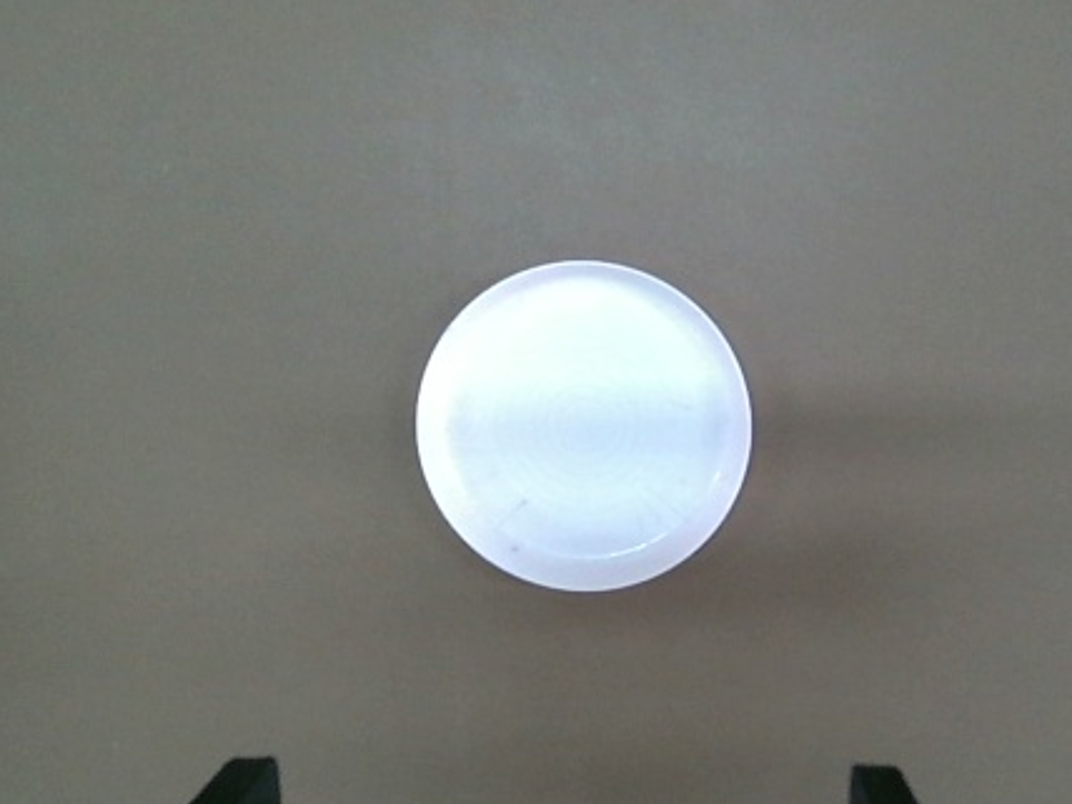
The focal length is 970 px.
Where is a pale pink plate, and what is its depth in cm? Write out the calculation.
Pixel: (584, 424)
Opposite edges: (465, 308), (700, 544)
Apparent size = √((700 - 465)² + (544 - 308)²) = 333 px
Actual size ≈ 18.4 cm
Depth = focal length · actual size / apparent size = 970 · 18.4 / 333 = 53.6 cm
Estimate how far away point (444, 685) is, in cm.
58.0
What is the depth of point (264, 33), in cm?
51.7
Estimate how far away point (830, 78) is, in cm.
51.5
